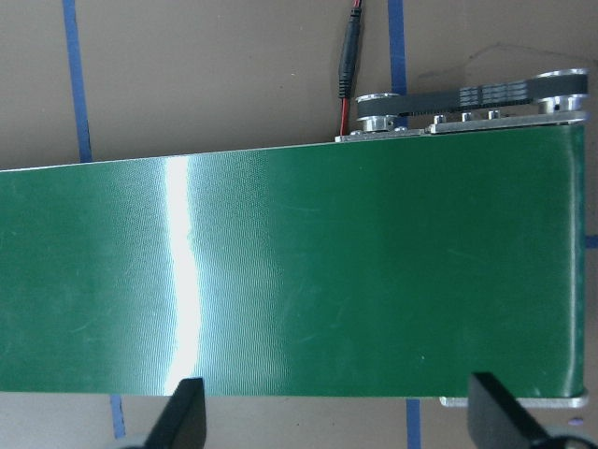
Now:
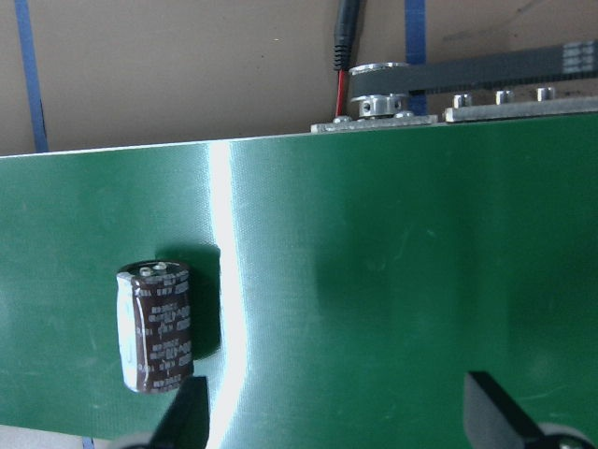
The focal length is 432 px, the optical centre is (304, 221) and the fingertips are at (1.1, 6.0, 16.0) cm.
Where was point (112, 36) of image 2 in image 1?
[154, 68]
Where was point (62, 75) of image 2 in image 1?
[107, 100]
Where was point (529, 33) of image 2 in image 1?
[478, 73]
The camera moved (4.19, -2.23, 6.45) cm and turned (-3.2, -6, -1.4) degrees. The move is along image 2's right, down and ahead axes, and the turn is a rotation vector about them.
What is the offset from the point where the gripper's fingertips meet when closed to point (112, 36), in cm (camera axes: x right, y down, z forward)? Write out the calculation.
In image 1: (154, 68)
Lens distortion: small
Corrected for the turn = (154, 68) rotated by (3.2, 6, 1.4) degrees = (204, 42)
Parallax in x = 204 − 112 = 92 px
Pixels from centre = 204 − 304 = -100 px
Depth = (focal length × move right − pixels from centre × move ahead) / parallax = (432 × 4.19 − (-100) × 6.45) / 92 = (1810.08 − (-645)) / 92 = 2455.08 / 92 = 26.7 cm
Right of the camera = (x − centre x) × depth / focal length = (112 − 304) × 26.7 / 432 = -11.9 cm
Down from the camera = (y − centre y) × depth / focal length = (36 − 221) × 26.7 / 432 = -11.4 cm
Offset = (right, down, depth) − fingertips = (-11.9, -11.4, 26.7) − (1.1, 6.0, 16.0) = (-13.0, -17.4, 10.7) cm
Would the fingertips close on that exact spot? no
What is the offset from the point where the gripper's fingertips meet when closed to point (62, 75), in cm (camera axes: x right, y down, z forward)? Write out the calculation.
In image 1: (107, 100)
Lens distortion: small
Corrected for the turn = (107, 100) rotated by (3.2, 6, 1.4) degrees = (160, 75)
Parallax in x = 160 − 62 = 98 px
Pixels from centre = 160 − 304 = -144 px
Depth = (focal length × move right − pixels from centre × move ahead) / parallax = (432 × 4.19 − (-144) × 6.45) / 98 = (1810.08 − (-928.8)) / 98 = 2738.88 / 98 = 27.9 cm
Right of the camera = (x − centre x) × depth / focal length = (62 − 304) × 27.9 / 432 = -15.6 cm
Down from the camera = (y − centre y) × depth / focal length = (75 − 221) × 27.9 / 432 = -9.4 cm
Offset = (right, down, depth) − fingertips = (-15.6, -9.4, 27.9) − (1.1, 6.0, 16.0) = (-16.7, -15.4, 11.9) cm
Would the fingertips close on that exact spot? no
